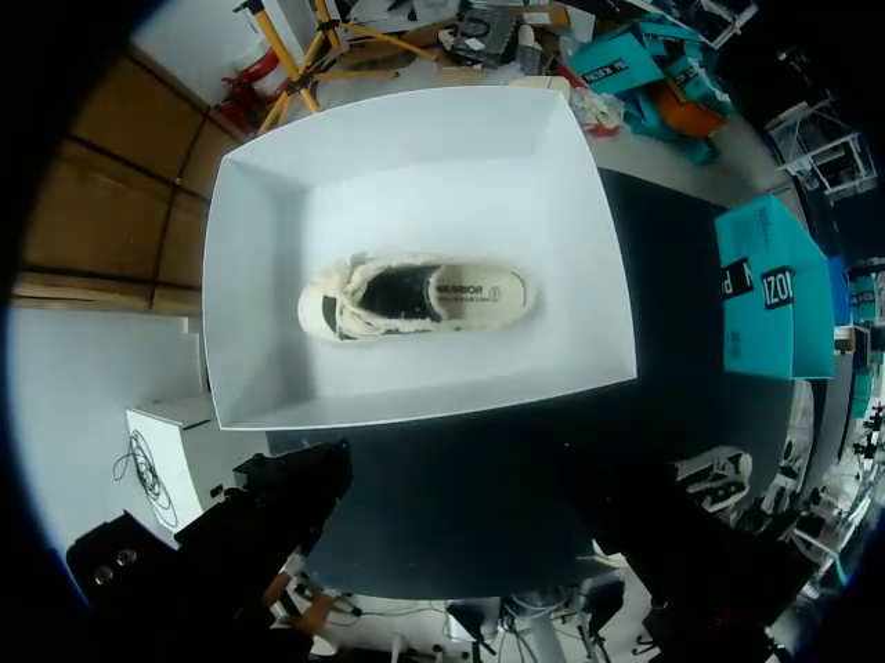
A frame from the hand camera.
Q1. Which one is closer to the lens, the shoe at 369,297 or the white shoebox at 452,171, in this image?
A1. the shoe

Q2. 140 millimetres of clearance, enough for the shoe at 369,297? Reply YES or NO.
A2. YES

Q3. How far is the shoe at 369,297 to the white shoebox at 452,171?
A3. about 20.8 centimetres

